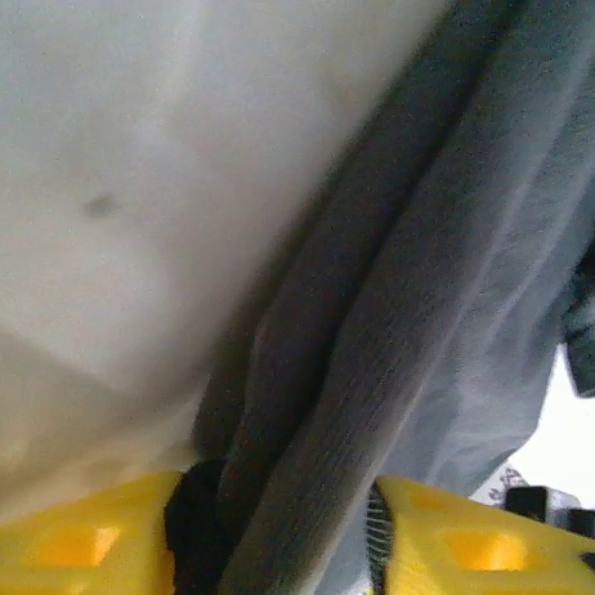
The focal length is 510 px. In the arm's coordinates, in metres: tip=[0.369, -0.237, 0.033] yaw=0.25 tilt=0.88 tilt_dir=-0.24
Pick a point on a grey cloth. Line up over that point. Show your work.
Grey cloth: at (502, 153)
Going straight down, the gripper lands at: (214, 438)
Error right in the picture ≈ 0.046 m
Error up in the picture ≈ 0.052 m
Picture right, in the arm's axes = (cos(yaw), sin(yaw)) = (cos(0.25), sin(0.25)) = (0.969, 0.247)
Picture up, in the arm's axes = (-sin(yaw), cos(yaw)) = (-0.247, 0.969)
Move = error right * picture right + error up * picture up = 0.046 * (0.969, 0.247) + 0.052 * (-0.247, 0.969) = (0.032, 0.062) m
Target = tip + move = (0.369, -0.237) + (0.032, 0.062) = (0.401, -0.175) m
Distance to move = sqrt(0.032^2 + 0.062^2) = 0.070 m
Already lined up (within 0.02 m)? 0.070 >= 0.02, so no
